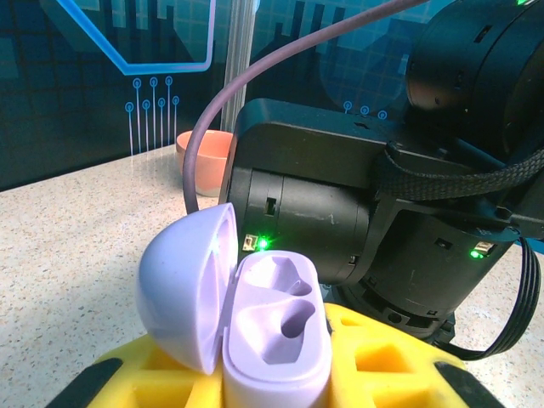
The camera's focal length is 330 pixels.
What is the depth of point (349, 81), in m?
0.660
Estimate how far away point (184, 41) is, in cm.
62.3
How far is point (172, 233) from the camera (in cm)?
6.7
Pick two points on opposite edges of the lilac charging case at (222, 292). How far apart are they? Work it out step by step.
Actual size: about 4.2 cm
Edges: (158, 235), (328, 387)
Apparent size = sqrt((328 - 158)^2 + (387 - 235)^2) = 228 px
